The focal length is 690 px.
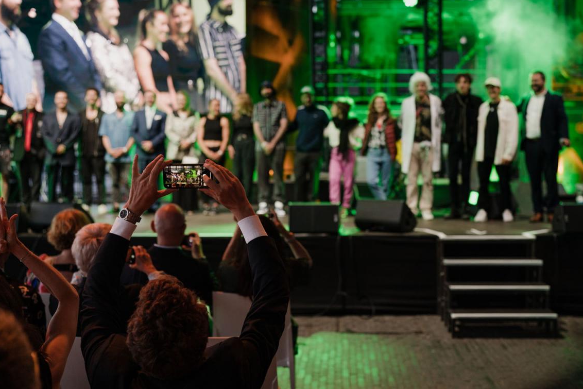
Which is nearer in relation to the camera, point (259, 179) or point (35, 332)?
point (35, 332)

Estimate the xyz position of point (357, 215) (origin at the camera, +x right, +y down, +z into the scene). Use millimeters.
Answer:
(620, 194, 6473)

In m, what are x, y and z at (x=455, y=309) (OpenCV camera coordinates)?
(1.36, 0.95, 5.69)

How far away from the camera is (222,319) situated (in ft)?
11.6

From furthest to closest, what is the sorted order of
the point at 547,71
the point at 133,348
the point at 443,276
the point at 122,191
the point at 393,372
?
1. the point at 547,71
2. the point at 122,191
3. the point at 443,276
4. the point at 393,372
5. the point at 133,348

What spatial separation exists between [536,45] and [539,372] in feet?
28.1

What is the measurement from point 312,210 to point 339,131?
2181 mm

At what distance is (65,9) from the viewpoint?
10.6 m

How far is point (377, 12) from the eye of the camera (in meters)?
14.7

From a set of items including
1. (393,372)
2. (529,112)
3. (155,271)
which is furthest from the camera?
(529,112)

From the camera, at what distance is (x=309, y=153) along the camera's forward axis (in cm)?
834

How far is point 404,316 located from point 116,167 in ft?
14.4

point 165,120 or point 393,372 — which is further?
point 165,120

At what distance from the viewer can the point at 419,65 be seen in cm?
1593

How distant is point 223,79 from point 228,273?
7.24m

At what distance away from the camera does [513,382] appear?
14.6ft

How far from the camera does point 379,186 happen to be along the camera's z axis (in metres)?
8.06

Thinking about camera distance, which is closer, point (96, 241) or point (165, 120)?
point (96, 241)

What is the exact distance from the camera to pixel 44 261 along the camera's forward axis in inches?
78.8

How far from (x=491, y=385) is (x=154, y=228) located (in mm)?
2385

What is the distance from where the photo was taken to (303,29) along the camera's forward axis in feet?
39.3

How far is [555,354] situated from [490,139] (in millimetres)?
2965

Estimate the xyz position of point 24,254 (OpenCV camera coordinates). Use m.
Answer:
(-0.78, 0.18, 2.00)
